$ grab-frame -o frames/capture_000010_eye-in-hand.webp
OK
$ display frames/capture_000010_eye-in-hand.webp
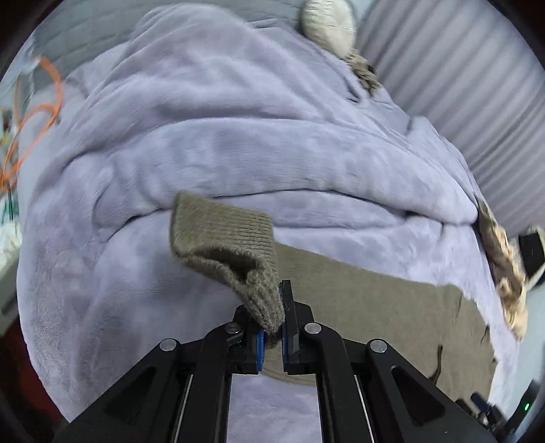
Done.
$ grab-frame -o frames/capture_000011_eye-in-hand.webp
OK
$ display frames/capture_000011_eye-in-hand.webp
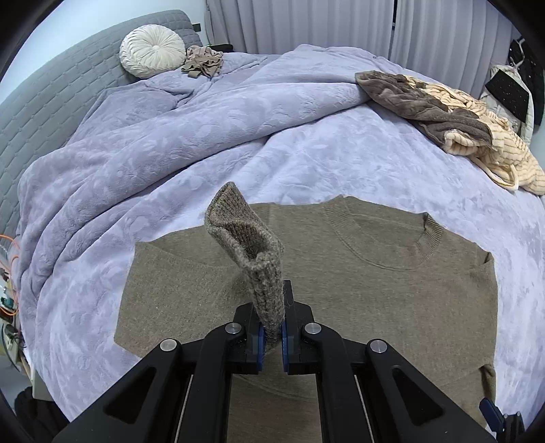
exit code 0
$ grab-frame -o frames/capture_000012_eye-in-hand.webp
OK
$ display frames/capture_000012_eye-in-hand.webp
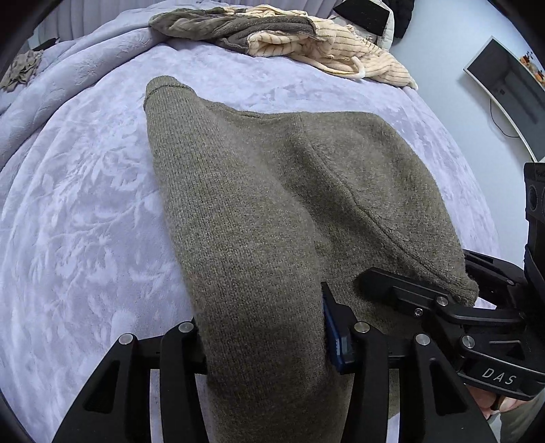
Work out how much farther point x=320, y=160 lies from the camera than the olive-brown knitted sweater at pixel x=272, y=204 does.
approximately 3.5cm
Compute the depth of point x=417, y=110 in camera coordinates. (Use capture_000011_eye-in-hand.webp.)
approximately 35.4cm
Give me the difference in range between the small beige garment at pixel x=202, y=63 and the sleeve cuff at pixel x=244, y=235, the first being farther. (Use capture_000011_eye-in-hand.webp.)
approximately 57.4cm
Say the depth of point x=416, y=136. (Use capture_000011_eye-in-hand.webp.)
approximately 37.5cm
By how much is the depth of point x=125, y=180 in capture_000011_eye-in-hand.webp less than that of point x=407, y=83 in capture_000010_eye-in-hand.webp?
82.0cm
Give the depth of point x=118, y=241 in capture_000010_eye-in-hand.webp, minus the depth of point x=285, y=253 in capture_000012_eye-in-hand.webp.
4.4cm
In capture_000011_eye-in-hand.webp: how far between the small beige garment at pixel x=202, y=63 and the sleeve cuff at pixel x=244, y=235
approximately 98.5cm
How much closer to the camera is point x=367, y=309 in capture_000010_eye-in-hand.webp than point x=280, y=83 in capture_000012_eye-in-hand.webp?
8.5cm
